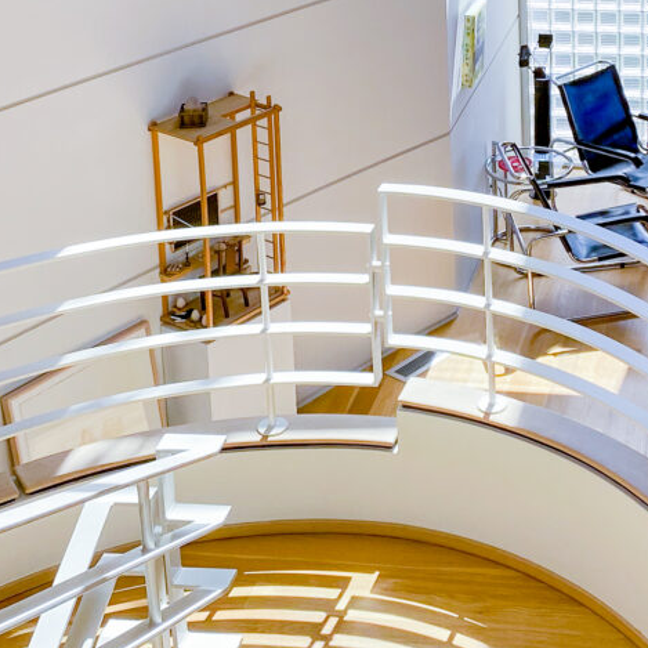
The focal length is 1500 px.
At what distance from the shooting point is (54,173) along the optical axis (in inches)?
220

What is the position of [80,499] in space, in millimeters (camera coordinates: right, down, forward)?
(-450, 325, 2864)

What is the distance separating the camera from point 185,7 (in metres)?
6.00

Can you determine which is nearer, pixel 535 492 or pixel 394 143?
pixel 535 492

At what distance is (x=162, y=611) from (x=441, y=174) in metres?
4.45

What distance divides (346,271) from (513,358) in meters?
2.51

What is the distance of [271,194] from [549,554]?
208cm

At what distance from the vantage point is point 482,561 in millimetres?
5244

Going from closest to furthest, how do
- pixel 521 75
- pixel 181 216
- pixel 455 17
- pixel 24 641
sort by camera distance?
pixel 24 641 < pixel 181 216 < pixel 455 17 < pixel 521 75

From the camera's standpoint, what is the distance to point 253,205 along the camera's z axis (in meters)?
6.47

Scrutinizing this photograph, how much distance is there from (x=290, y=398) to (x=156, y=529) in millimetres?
3648

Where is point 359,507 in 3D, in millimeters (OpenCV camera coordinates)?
(131, 653, 5388)

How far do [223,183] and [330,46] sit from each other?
0.89m

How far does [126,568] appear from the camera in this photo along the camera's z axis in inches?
120

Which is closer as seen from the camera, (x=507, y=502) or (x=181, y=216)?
(x=507, y=502)

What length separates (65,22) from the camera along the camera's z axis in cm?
552

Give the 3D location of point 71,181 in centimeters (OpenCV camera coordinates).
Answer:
(-94, -53, 566)

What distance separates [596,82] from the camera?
9.06 meters

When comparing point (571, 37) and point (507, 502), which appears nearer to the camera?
point (507, 502)

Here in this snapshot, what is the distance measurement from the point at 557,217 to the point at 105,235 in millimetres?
1957

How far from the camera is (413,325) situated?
7706 mm

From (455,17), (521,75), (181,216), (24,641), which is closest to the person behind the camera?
(24,641)

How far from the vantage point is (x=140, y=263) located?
19.7ft
